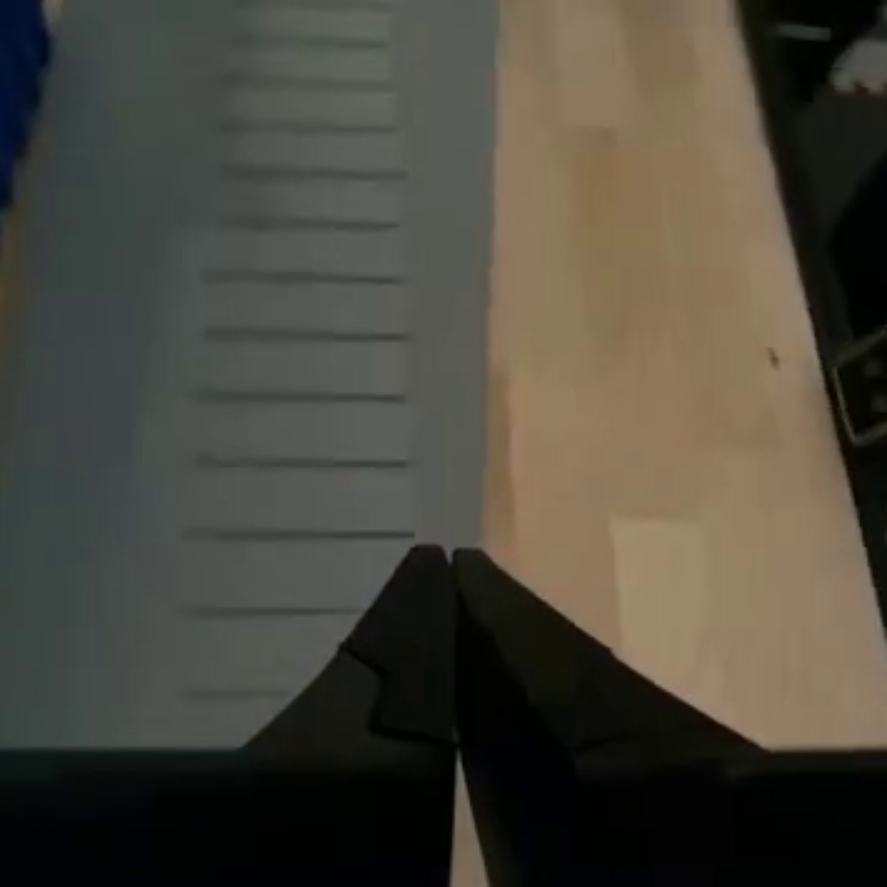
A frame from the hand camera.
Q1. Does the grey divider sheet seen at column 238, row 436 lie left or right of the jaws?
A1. left

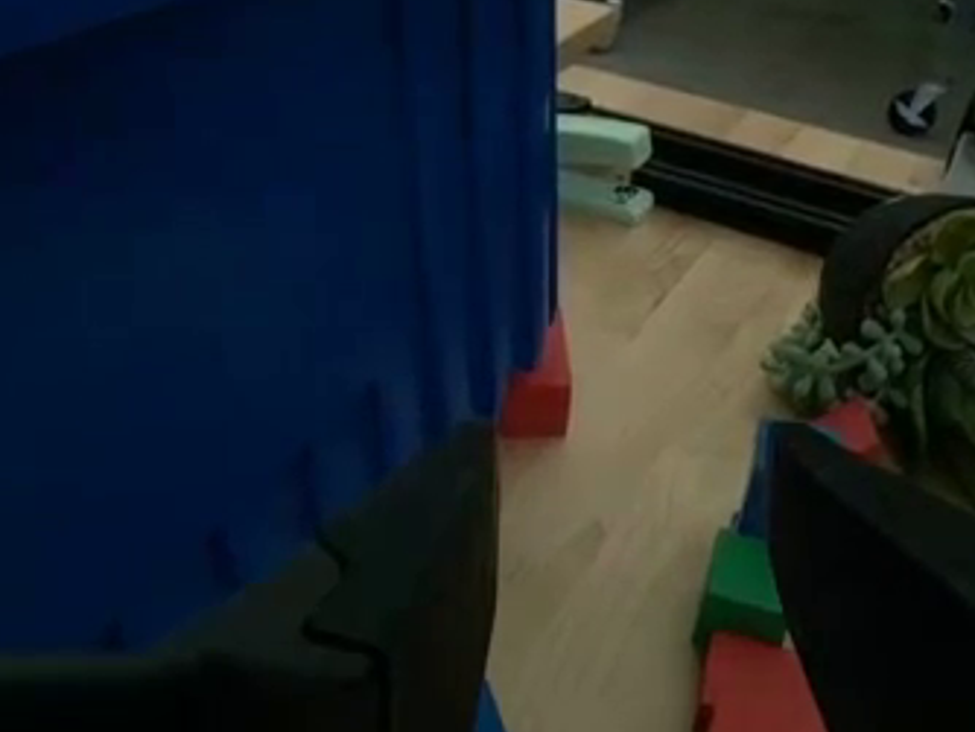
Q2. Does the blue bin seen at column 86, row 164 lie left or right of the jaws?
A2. left

